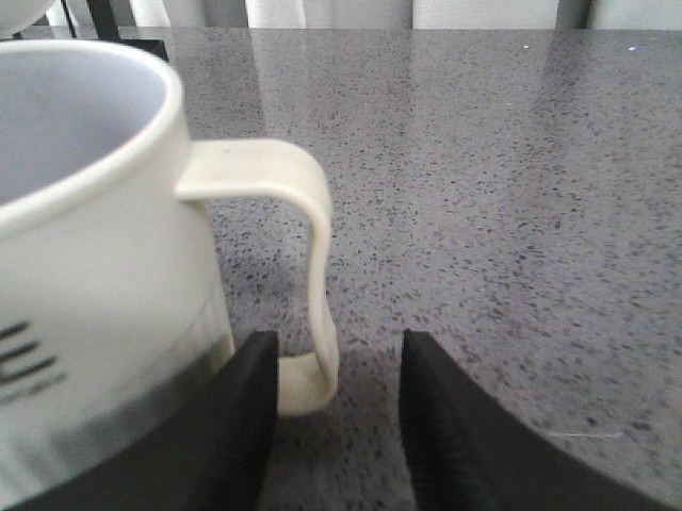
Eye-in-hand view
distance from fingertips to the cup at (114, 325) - 5.2 cm
